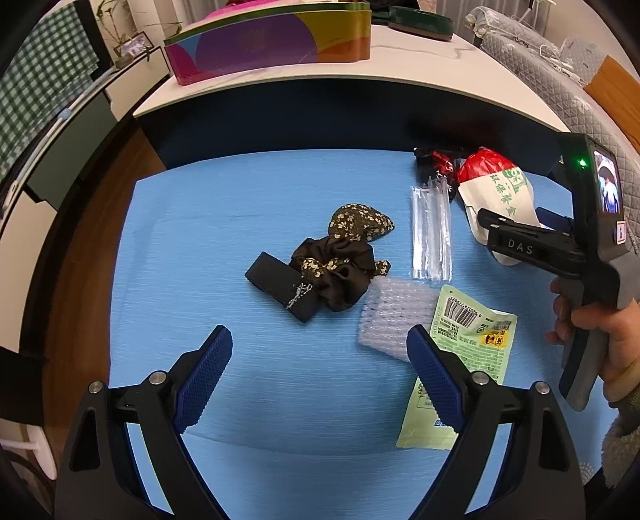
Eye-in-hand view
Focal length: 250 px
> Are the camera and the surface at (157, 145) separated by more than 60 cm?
no
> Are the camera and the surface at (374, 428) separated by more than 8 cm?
yes
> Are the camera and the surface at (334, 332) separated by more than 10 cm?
yes
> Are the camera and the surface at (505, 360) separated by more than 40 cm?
no
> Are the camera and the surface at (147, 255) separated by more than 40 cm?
no
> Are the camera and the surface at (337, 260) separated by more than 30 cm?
no
